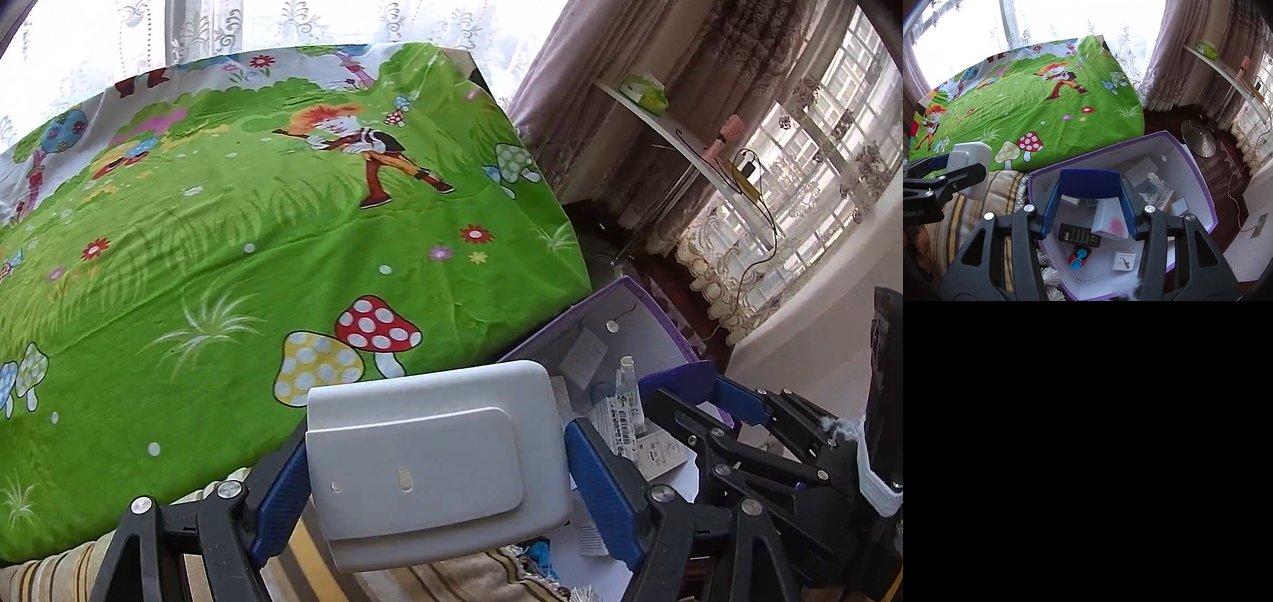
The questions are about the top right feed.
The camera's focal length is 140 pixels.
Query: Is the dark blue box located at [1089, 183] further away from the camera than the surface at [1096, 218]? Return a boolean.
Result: False
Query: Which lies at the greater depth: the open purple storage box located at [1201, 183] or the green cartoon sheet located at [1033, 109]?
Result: The green cartoon sheet.
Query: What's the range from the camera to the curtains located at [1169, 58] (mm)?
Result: 671 millimeters.
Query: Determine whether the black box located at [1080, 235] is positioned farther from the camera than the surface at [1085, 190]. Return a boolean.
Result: True
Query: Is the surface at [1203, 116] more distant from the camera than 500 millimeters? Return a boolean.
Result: True
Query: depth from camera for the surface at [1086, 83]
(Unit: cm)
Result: 40.1 centimeters.
